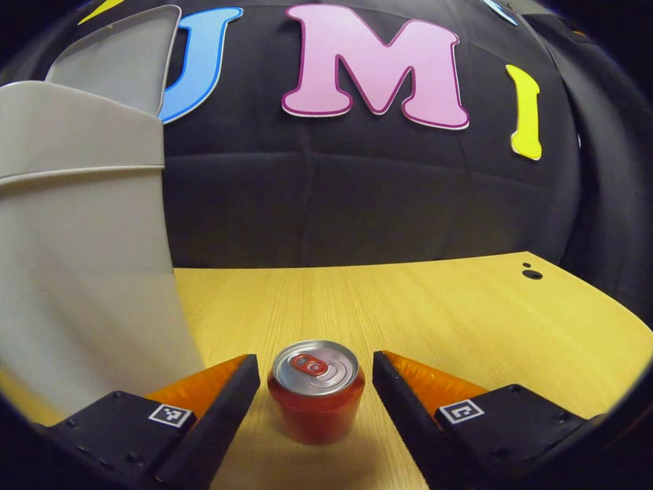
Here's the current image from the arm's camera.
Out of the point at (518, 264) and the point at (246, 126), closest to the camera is the point at (246, 126).
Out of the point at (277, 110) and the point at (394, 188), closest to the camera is the point at (277, 110).
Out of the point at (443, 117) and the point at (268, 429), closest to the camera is the point at (268, 429).
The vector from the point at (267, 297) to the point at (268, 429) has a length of 11 inches.
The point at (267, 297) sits 17 inches from the camera.
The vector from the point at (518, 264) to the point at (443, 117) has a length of 18 inches.
